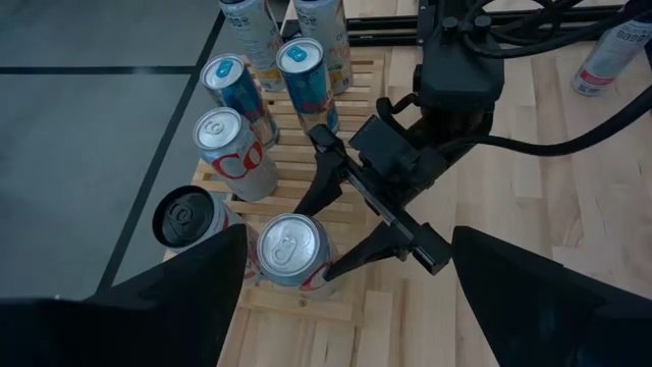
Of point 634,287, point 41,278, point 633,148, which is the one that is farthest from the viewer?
point 41,278

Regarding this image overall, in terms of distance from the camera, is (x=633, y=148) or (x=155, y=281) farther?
(x=633, y=148)

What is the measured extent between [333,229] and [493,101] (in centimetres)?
22.5

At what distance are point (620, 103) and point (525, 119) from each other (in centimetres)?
16.5

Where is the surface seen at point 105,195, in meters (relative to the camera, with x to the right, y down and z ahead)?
(-1.254, 0.047, 1.842)

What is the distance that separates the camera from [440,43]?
0.26 m

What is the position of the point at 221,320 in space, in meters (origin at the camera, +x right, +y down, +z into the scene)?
(-0.027, 0.034, 0.084)

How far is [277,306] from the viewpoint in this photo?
0.37 m

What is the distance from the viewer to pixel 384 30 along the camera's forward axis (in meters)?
0.76

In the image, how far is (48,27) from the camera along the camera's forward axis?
276.9cm

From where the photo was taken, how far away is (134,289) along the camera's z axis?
0.06m

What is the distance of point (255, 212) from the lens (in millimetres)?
426

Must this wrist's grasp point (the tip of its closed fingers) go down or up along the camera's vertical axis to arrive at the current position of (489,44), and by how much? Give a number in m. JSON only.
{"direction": "up", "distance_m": 0.129}

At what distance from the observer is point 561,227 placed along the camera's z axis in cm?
51.4

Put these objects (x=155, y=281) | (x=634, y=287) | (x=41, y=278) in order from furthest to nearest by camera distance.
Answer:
(x=41, y=278) > (x=634, y=287) > (x=155, y=281)

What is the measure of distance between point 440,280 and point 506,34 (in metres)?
0.53

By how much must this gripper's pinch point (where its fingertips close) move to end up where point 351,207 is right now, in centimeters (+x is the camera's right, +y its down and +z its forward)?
(1.9, 0.6, 30.1)

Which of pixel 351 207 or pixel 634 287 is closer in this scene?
pixel 351 207

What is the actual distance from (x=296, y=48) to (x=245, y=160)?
0.13 m

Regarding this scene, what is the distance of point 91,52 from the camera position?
2504 millimetres

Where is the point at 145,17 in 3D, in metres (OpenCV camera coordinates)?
(-1.450, -1.339, 2.588)

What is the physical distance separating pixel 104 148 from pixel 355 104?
6.853 feet

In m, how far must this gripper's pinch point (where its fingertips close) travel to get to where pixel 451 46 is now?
0.22

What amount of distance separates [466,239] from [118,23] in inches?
130.75

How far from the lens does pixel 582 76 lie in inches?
23.16

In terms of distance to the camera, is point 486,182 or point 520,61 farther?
point 520,61

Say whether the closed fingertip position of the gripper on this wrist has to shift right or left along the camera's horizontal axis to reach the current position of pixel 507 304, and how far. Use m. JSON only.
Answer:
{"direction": "right", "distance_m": 0.035}
